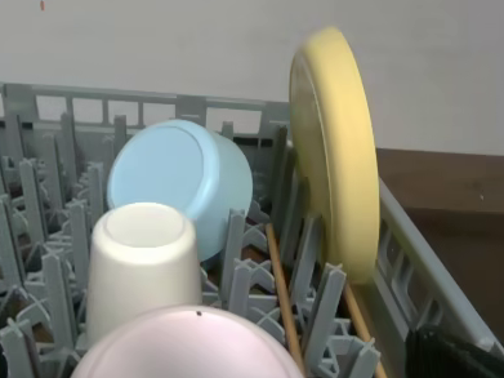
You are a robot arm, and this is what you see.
Locate any orange-brown chopsticks and estimate the distance from the camera (cm). Write 'skip' for anything that's not in the picture. <281, 293>, 33cm
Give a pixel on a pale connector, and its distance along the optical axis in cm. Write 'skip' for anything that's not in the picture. skip
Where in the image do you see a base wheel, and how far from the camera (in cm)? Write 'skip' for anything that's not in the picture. skip
